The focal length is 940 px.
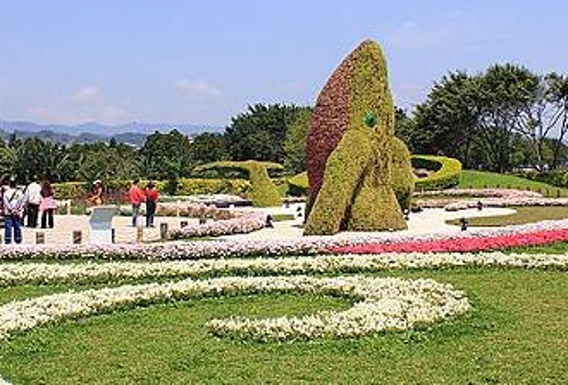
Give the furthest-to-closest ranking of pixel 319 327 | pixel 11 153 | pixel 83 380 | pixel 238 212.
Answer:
pixel 11 153 → pixel 238 212 → pixel 319 327 → pixel 83 380

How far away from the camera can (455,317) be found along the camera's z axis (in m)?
8.46

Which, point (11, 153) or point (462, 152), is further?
point (462, 152)

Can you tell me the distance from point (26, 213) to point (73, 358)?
13.5m

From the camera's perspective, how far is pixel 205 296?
9.86 meters

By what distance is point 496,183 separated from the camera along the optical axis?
32813mm

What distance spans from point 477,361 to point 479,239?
727 cm

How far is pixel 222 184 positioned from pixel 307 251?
836 inches

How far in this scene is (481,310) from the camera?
8857 millimetres

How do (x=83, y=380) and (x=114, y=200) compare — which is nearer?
(x=83, y=380)

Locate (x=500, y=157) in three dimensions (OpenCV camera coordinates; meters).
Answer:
(9.94, -1.63, 43.23)

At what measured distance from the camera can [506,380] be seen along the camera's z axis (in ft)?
21.4

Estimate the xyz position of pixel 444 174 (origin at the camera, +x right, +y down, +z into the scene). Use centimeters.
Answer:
(552, -62, 3222)

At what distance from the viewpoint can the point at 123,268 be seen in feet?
37.9

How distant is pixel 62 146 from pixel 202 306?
24846 mm

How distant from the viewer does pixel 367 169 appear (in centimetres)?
1547

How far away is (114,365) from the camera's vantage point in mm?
7098

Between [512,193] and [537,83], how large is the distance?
14158mm

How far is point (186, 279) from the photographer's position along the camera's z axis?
1098 cm

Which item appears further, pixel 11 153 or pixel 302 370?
pixel 11 153

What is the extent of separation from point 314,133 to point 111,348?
9543mm

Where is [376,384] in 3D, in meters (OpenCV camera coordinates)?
(0.63, 1.31, 6.49)

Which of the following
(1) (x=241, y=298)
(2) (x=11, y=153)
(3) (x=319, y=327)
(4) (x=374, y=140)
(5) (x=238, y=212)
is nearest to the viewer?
(3) (x=319, y=327)
